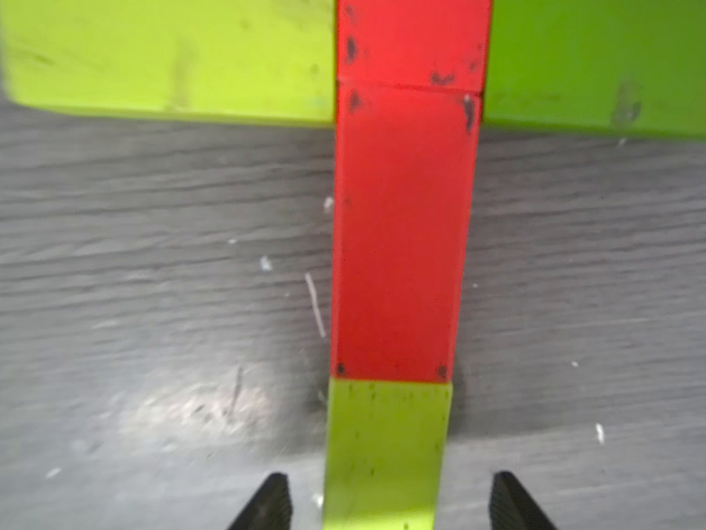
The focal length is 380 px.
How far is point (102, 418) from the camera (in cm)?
10.1
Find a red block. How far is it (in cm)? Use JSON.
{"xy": [407, 132], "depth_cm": 7.4}
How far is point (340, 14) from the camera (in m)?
0.07
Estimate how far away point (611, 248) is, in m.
0.10
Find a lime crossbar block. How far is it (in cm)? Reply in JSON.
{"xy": [628, 47], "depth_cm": 7.8}
